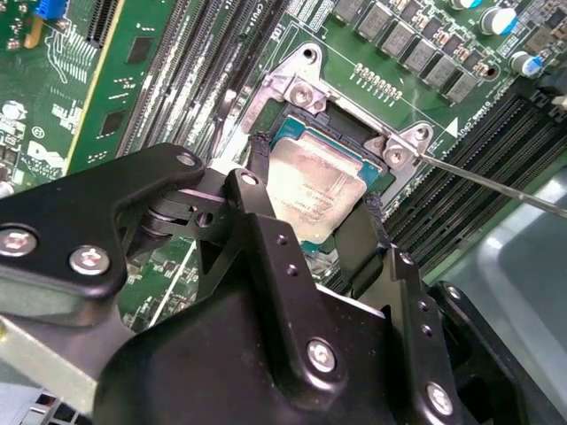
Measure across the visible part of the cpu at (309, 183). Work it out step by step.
Real size ≈ 4.3 cm
Edges: (269, 154), (349, 212)
Size in pixels = √((349 − 269)² + (212 − 154)²) = 99 px
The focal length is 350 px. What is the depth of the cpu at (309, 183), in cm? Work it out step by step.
Depth = focal length × real size ÷ size in pixels = 350 × 4.3 ÷ 99 = 15.2 cm
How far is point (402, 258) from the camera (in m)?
0.120
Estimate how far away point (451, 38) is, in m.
0.126
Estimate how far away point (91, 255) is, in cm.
6.2
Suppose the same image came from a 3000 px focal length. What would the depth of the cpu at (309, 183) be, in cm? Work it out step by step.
Depth = focal length × real size ÷ size in pixels = 3000 × 4.3 ÷ 99 = 130.3 cm
